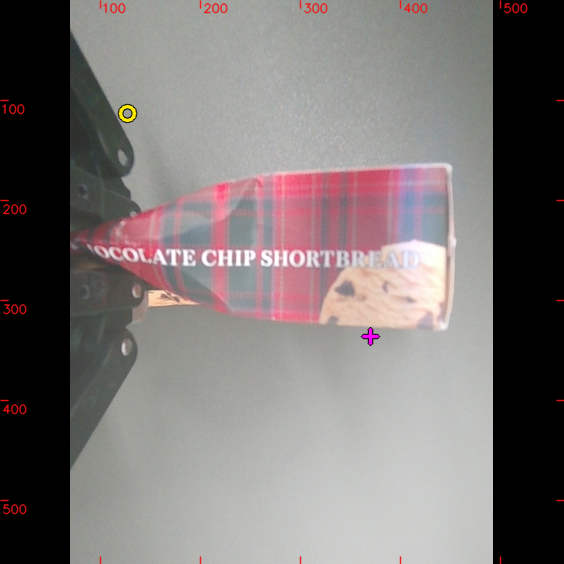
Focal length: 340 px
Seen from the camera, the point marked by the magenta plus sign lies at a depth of seventeen centimetres.
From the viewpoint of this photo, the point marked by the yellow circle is twenty centimetres away.
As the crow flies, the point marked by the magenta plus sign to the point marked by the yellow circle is nineteen centimetres.
